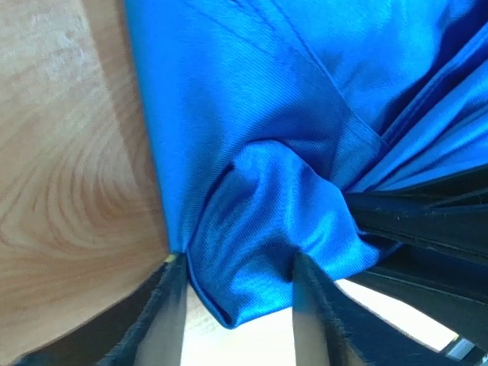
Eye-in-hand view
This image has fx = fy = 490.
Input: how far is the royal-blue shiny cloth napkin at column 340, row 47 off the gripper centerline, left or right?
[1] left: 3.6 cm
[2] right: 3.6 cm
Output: 2
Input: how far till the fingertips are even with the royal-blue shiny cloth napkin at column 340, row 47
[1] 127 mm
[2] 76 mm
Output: 2
